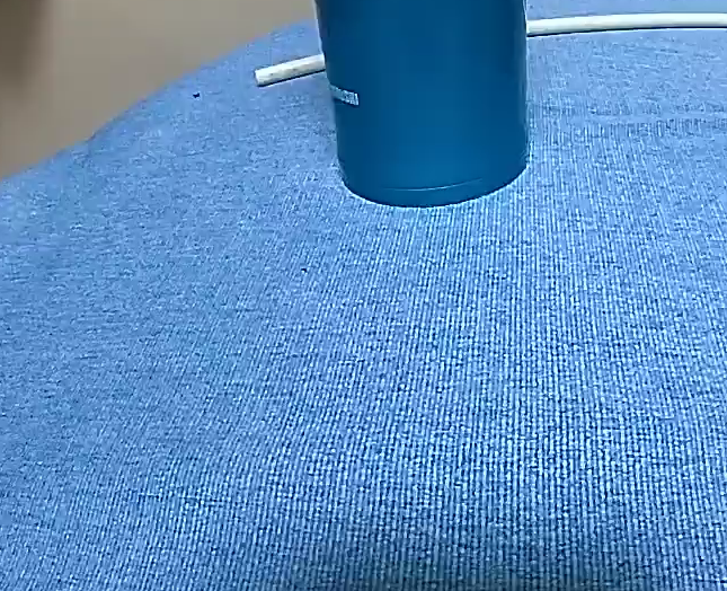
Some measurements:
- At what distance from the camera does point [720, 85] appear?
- I'd estimate 0.277 meters.
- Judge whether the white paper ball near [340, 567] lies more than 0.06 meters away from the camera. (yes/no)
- No white paper ball in view, so I can't say.
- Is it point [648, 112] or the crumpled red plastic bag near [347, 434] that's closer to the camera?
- This photo doesn't show any crumpled red plastic bag.
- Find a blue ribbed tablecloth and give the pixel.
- [526, 372]
